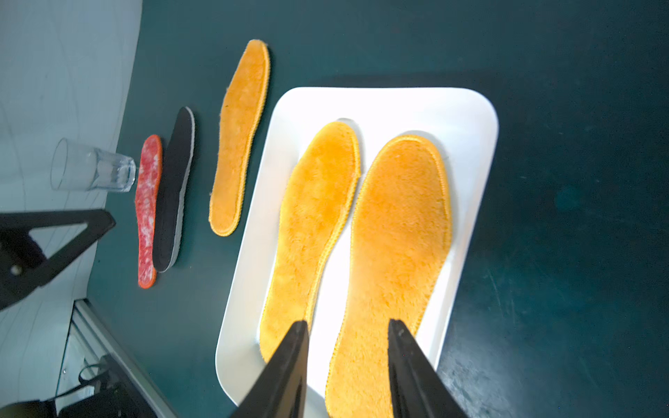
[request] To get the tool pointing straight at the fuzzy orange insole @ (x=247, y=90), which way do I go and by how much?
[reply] 125 millimeters to the left; 76 millimeters up.
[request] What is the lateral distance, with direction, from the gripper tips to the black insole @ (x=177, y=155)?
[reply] 263 millimeters to the left.
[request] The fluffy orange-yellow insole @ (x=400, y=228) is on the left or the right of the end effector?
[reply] Right.
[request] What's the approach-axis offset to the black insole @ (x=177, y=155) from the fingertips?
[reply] 299 millimeters.
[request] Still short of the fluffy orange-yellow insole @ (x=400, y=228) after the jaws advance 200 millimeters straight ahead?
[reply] No.
